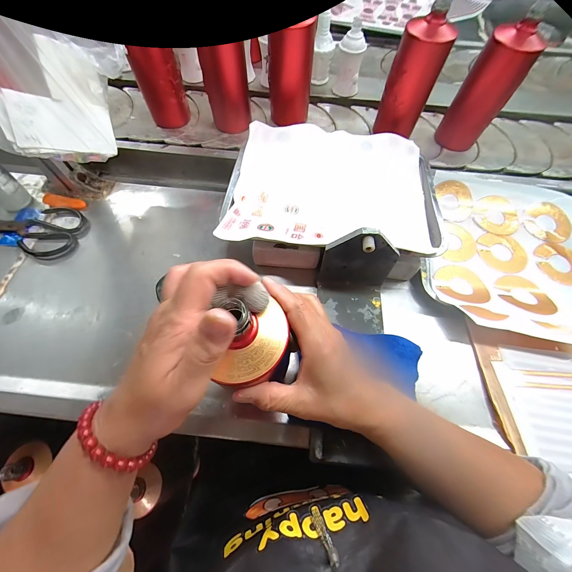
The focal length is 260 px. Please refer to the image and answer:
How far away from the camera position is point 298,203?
17.94 inches

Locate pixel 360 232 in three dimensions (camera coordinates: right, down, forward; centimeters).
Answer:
(9.3, -6.7, 32.9)

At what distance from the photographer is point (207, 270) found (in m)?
0.173

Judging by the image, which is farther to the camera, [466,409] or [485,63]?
[485,63]

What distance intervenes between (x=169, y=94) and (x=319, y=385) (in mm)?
613

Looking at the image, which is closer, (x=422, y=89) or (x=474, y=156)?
(x=422, y=89)

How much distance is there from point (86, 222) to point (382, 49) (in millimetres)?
850

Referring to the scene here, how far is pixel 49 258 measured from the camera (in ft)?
1.501

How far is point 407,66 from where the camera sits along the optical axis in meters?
0.458

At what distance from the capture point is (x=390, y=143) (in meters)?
0.518

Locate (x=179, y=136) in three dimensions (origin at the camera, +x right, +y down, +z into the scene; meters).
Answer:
(-0.224, -0.317, 0.559)

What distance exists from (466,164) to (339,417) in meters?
0.593

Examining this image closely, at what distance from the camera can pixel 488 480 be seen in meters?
0.221

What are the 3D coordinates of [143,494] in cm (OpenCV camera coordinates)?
(-23.7, 34.7, 44.1)

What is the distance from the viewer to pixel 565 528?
0.193 meters

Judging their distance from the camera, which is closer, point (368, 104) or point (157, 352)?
point (157, 352)

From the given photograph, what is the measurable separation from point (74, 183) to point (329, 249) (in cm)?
49.7

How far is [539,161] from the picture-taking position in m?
0.572

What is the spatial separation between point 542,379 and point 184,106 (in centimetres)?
79.0

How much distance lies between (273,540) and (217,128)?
0.673m

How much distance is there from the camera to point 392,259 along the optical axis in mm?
365

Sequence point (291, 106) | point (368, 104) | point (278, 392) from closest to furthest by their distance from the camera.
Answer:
1. point (278, 392)
2. point (291, 106)
3. point (368, 104)

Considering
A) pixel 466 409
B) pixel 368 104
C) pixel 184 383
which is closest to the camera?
pixel 184 383
